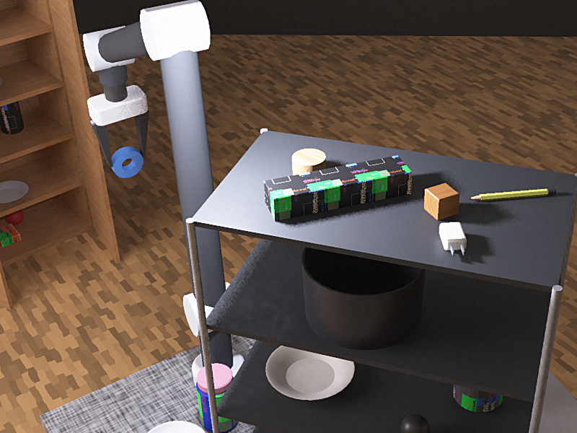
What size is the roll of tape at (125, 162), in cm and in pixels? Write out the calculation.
Actual span: about 6.9 cm
Edge pixels: (112, 169), (140, 155)
Apparent span = sqrt((140 - 112)^2 + (169 - 155)^2) = 31 px
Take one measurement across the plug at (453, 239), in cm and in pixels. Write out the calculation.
Actual span: about 3.9 cm
Edge pixels: (452, 223), (454, 253)
Apparent span = sqrt((454 - 452)^2 + (253 - 223)^2) = 30 px
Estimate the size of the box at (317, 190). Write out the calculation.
Actual span: about 19.6 cm
Edge pixels: (265, 201), (411, 172)
Apparent span = sqrt((411 - 265)^2 + (201 - 172)^2) = 149 px
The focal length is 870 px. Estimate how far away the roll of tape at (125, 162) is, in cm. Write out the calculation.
Distance = focal length * actual span / apparent span = 870 * 6.9 / 31 = 193.6 cm
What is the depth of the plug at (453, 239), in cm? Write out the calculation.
Distance = focal length * actual span / apparent span = 870 * 3.9 / 30 = 113.1 cm
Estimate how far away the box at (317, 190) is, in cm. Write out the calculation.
Distance = focal length * actual span / apparent span = 870 * 19.6 / 149 = 114.4 cm
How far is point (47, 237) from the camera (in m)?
3.13
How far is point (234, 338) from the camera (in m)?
1.74
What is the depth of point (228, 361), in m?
1.60
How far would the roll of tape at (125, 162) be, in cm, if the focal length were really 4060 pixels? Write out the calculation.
Distance = focal length * actual span / apparent span = 4060 * 6.9 / 31 = 903.7 cm
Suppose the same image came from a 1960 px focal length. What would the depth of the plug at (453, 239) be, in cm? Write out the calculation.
Distance = focal length * actual span / apparent span = 1960 * 3.9 / 30 = 254.8 cm
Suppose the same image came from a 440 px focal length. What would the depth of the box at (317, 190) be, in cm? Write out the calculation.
Distance = focal length * actual span / apparent span = 440 * 19.6 / 149 = 57.9 cm
